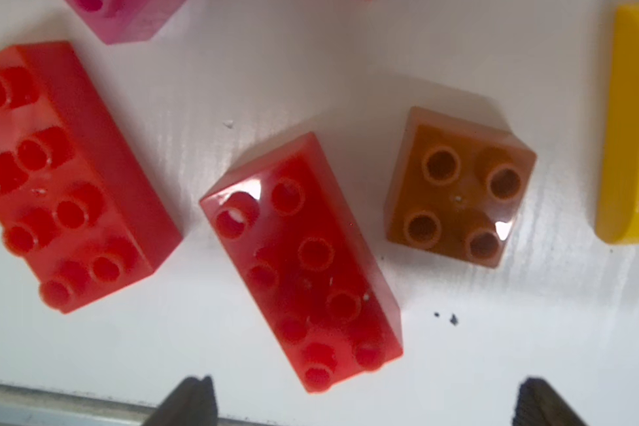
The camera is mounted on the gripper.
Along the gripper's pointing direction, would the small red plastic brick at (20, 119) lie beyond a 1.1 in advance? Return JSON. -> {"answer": true}
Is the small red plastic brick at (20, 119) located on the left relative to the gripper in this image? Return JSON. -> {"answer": true}
